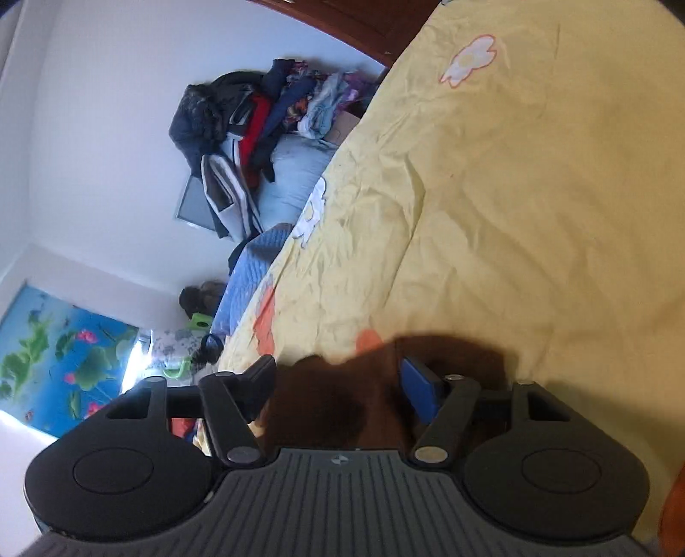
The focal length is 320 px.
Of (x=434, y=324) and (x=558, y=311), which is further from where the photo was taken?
(x=434, y=324)

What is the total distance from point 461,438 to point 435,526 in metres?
0.03

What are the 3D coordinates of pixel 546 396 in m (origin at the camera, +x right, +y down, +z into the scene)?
(0.060, 0.032, 0.075)

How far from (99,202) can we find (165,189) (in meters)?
0.71

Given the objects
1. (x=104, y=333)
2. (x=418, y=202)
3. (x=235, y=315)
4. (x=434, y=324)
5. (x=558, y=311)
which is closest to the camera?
(x=558, y=311)

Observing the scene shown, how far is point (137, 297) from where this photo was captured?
2580 millimetres

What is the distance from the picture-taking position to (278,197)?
1732mm

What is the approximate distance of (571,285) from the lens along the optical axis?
0.11 meters

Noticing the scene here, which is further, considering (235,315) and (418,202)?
(235,315)

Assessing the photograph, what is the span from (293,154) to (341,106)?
396 millimetres

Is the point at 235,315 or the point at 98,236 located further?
the point at 98,236

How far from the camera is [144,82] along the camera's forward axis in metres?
1.55

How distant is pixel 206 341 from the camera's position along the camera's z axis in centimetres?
112.8

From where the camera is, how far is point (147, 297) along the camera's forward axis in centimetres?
264.7

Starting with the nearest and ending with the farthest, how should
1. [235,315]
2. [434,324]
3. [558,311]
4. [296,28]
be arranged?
1. [558,311]
2. [434,324]
3. [235,315]
4. [296,28]

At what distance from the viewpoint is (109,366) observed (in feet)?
6.58

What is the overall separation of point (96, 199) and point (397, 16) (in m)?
2.70

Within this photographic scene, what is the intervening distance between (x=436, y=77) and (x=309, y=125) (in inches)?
60.40

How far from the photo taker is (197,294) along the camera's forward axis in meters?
2.74

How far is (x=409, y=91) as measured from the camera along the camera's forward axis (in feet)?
0.91

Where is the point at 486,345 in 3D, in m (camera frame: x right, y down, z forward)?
(0.070, 0.028, 0.139)

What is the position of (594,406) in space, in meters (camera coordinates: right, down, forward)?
(0.093, 0.043, 0.082)

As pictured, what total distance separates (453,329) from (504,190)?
0.267 ft
